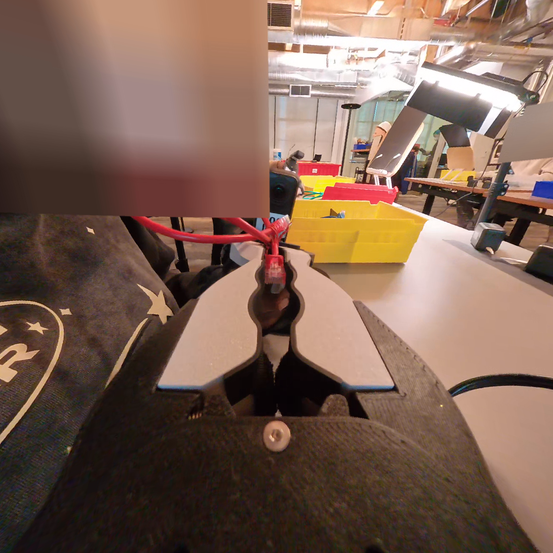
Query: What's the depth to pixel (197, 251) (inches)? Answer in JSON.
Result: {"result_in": 77.4}
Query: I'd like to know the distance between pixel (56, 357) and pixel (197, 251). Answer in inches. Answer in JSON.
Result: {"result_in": 75.3}
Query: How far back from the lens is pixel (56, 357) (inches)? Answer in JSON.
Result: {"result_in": 5.7}
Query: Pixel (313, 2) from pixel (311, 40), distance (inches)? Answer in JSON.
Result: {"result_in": 19.3}
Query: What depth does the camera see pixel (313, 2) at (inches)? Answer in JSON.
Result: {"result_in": 140.9}
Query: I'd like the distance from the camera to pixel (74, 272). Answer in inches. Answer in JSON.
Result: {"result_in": 7.4}
